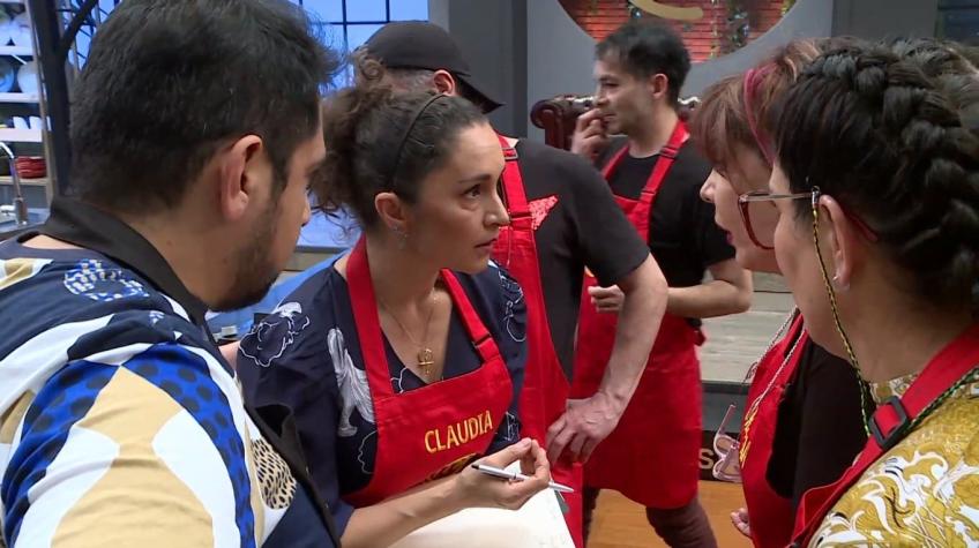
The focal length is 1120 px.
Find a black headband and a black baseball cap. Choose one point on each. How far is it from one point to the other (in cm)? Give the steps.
Black headband: pixel (409, 132), depth: about 143.1 cm
Black baseball cap: pixel (425, 53), depth: about 174.5 cm
Offset in the image plane: about 16.2 cm
Depth offset = 174.5 - 143.1 = 31.4 cm
Distance = sqrt(offset in the image plane^2 + depth offset^2) = sqrt(16.2^2 + 31.4^2) = 35.3 cm
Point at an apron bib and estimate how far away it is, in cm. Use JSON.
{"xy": [662, 385], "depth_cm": 204.5}
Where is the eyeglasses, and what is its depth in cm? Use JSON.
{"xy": [770, 215], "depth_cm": 131.6}
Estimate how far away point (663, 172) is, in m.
2.023
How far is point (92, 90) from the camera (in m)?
0.963
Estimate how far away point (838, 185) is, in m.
1.027
